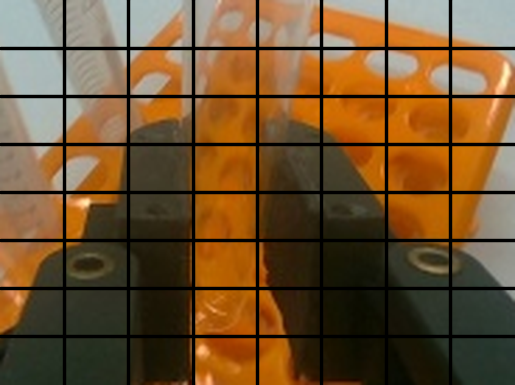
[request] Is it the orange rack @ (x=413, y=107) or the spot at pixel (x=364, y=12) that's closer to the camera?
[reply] The orange rack @ (x=413, y=107).
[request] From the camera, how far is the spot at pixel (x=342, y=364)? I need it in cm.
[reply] 8.6 cm.
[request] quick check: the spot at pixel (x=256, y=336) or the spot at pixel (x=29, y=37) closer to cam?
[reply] The spot at pixel (x=256, y=336).
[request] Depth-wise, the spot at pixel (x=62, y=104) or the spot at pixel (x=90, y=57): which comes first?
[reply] The spot at pixel (x=90, y=57).
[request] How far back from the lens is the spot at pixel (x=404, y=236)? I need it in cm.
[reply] 17.3 cm.
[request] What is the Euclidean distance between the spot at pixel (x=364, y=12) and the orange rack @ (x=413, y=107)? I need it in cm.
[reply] 12.9 cm.
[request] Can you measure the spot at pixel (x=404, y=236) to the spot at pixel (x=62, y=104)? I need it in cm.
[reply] 17.2 cm.
